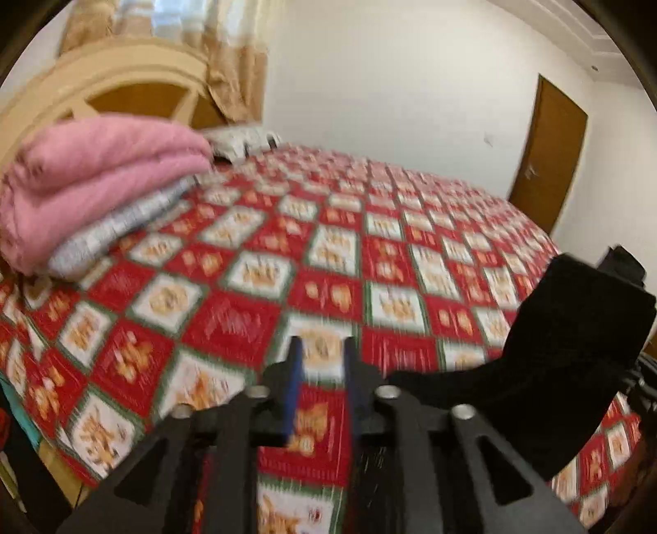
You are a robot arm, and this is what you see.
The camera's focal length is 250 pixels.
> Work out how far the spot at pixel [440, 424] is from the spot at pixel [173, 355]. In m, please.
0.250 m
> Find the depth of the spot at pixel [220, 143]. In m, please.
0.780 m
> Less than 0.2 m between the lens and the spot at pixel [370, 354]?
no
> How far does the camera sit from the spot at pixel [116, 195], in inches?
12.3 in
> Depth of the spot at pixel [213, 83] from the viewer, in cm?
86.3 cm
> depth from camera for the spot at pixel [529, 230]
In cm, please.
83.4 cm
